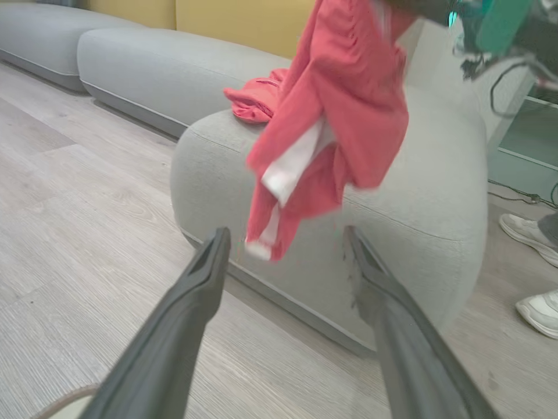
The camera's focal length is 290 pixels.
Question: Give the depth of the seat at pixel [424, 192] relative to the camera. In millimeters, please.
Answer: about 409 millimeters

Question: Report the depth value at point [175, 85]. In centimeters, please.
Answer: about 108.3 centimeters

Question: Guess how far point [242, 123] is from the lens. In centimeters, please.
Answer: about 52.9 centimeters

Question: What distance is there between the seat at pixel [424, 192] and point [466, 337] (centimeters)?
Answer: about 46.2 centimeters

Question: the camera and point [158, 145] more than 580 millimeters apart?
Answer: yes

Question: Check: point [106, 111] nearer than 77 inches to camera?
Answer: yes

